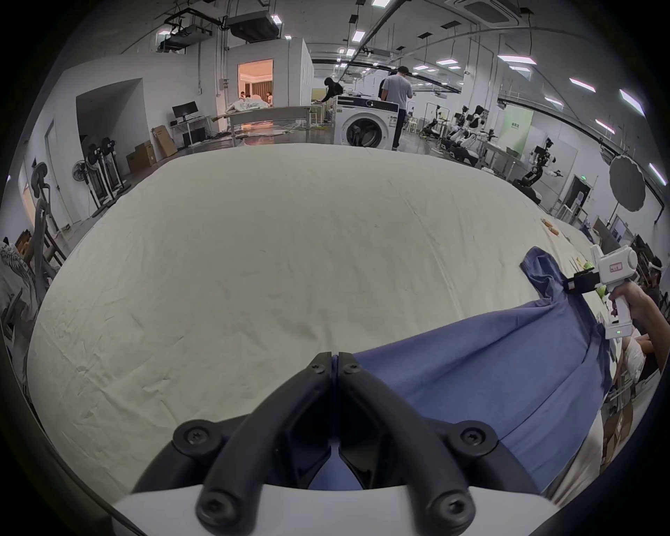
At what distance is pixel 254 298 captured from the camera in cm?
21.6

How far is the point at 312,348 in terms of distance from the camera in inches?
7.26

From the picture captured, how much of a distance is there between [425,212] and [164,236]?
0.526 m

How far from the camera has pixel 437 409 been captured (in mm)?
131

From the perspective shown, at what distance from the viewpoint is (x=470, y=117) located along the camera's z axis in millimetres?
2972

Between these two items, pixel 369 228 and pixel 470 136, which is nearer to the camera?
pixel 369 228

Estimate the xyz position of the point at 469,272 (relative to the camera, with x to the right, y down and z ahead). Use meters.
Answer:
(0.216, 0.006, 0.273)

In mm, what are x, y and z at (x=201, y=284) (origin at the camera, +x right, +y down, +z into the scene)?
(-175, 21, 221)

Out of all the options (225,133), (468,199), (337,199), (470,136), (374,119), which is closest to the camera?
(337,199)

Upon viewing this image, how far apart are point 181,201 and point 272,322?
41.3 centimetres

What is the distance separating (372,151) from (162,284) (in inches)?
32.93

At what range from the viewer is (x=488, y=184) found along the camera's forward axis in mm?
668

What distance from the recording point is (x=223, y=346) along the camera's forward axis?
0.172 metres

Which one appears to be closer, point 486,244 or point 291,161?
point 486,244

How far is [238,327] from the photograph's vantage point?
0.190 metres

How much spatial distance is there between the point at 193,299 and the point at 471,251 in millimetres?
446

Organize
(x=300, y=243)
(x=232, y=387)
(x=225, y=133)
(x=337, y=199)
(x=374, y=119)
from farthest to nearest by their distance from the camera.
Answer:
(x=225, y=133) → (x=374, y=119) → (x=337, y=199) → (x=300, y=243) → (x=232, y=387)

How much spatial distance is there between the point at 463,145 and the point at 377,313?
17.199 ft

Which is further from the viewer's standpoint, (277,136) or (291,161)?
(277,136)

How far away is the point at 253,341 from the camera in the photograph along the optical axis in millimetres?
182

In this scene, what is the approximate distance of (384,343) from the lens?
0.193 metres

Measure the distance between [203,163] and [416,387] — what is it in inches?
34.29

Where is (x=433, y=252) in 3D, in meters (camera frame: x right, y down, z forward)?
(0.160, -0.026, 0.296)
